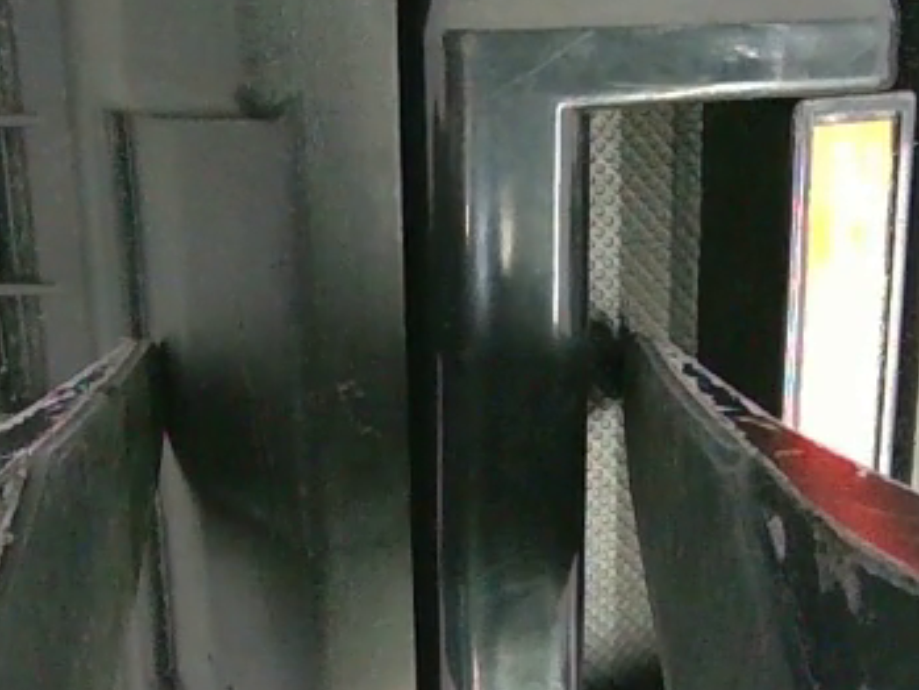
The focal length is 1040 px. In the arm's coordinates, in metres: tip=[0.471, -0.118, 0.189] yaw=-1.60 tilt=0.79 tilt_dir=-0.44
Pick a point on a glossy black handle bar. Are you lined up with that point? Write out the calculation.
Glossy black handle bar: pixel (512, 385)
Spot straight below the gripper: (394, 365)
Offset right in the image ≈ 0.004 m
Offset up in the image ≈ 0.005 m
Image right, in the arm's axes = (cos(yaw), sin(yaw)) = (cos(-1.60), sin(-1.60)) = (-0.029, -1.000)
Image up, in the arm's axes = (-sin(yaw), cos(yaw)) = (1.000, -0.029)
Move = offset right * image right + offset up * image up = 0.004 * (-0.029, -1.000) + 0.005 * (1.000, -0.029) = (0.005, -0.004) m
Goal = tip + move = (0.471, -0.118) + (0.005, -0.004) = (0.476, -0.122) m
Length of the move = sqrt(0.005^2 + (-0.004)^2) = 0.006 m
Lined up (within 0.02 m)? 0.006 < 0.02, so yes
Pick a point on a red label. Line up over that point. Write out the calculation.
Red label: pixel (846, 280)
Spot straight below the gripper: (394, 365)
Offset right in the image ≈ 0.055 m
Offset up in the image ≈ 0.015 m
Image right, in the arm's axes = (cos(yaw), sin(yaw)) = (cos(-1.60), sin(-1.60)) = (-0.029, -1.000)
Image up, in the arm's axes = (-sin(yaw), cos(yaw)) = (1.000, -0.029)
Move = offset right * image right + offset up * image up = 0.055 * (-0.029, -1.000) + 0.015 * (1.000, -0.029) = (0.013, -0.055) m
Goal = tip + move = (0.471, -0.118) + (0.013, -0.055) = (0.484, -0.173) m
Length of the move = sqrt(0.013^2 + (-0.055)^2) = 0.057 m
Lined up to begin with (within 0.02 m)? 0.057 >= 0.02, so no
